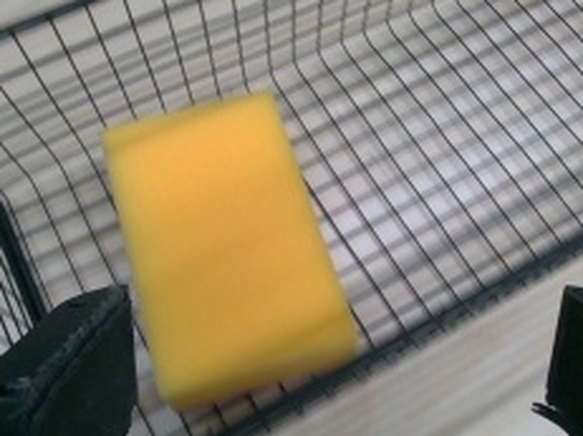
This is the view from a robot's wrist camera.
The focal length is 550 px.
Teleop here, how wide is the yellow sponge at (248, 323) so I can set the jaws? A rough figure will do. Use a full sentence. The span of the yellow sponge at (248, 323) from edge to edge is 64 millimetres.
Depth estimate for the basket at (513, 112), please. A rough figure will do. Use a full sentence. In camera coordinates, the basket at (513, 112) has a depth of 250 millimetres.
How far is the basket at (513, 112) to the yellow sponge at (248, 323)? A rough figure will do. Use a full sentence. The segment joining the basket at (513, 112) and the yellow sponge at (248, 323) has a length of 165 millimetres.
